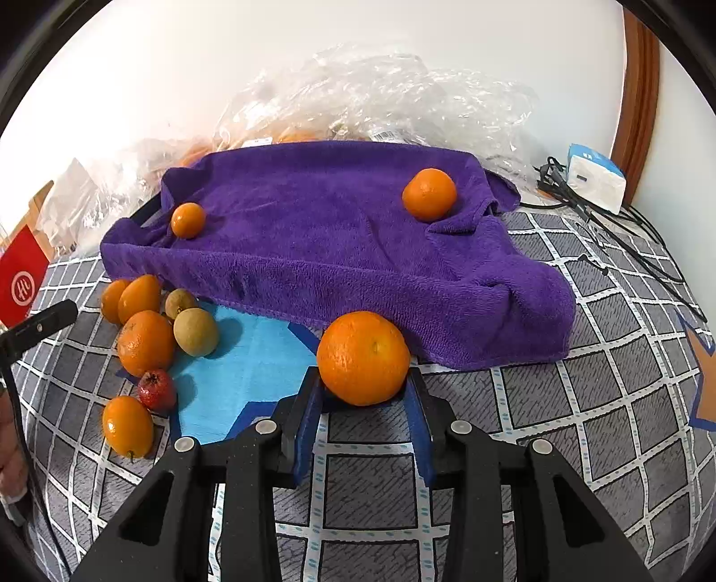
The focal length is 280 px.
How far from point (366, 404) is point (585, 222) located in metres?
0.298

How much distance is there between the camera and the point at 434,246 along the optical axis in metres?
0.183

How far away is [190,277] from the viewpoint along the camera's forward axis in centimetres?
14.8

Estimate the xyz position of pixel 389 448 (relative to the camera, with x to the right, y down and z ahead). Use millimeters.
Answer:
(10, 60, 105)

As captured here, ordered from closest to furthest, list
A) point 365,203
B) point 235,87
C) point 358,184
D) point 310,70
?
point 365,203
point 358,184
point 310,70
point 235,87

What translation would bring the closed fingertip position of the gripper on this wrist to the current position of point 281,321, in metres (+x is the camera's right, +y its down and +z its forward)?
(-0.048, -0.028, 0.021)

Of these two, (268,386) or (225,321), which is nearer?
(268,386)

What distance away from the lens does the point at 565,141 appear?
1.091 ft

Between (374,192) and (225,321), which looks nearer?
(225,321)

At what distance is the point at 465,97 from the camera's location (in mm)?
270

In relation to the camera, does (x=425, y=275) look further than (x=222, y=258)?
Yes

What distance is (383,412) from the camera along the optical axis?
0.116 meters

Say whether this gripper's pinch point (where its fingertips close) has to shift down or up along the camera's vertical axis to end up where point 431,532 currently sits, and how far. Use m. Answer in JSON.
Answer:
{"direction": "down", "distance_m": 0.051}

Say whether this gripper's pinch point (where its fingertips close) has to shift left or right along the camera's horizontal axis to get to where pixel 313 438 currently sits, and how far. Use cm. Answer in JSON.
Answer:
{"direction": "left", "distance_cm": 1.8}

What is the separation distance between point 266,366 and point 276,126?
0.346 meters

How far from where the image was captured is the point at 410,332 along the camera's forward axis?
5.07 inches

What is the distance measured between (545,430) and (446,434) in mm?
71

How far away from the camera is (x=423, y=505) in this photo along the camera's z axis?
8.6 cm

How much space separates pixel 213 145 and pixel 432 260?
0.378 metres

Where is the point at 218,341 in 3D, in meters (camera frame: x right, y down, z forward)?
(-0.081, 0.020, 0.137)

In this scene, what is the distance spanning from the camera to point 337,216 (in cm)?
21.3

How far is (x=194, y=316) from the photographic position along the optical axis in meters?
0.127

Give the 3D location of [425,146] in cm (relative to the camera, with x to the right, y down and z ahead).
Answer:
(6.3, -16.4, 24.7)

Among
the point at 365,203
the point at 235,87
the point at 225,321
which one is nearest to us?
the point at 225,321

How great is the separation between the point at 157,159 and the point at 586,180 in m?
0.604

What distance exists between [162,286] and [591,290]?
0.310 m

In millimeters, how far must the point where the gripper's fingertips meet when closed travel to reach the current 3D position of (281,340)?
51
